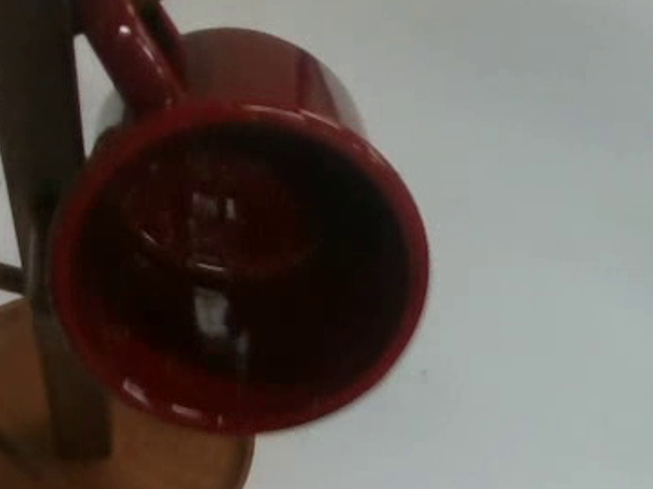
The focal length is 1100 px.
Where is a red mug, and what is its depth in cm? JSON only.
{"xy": [241, 255], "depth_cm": 37.6}
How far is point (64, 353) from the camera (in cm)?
41.1
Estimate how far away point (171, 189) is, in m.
0.36
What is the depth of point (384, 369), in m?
0.32
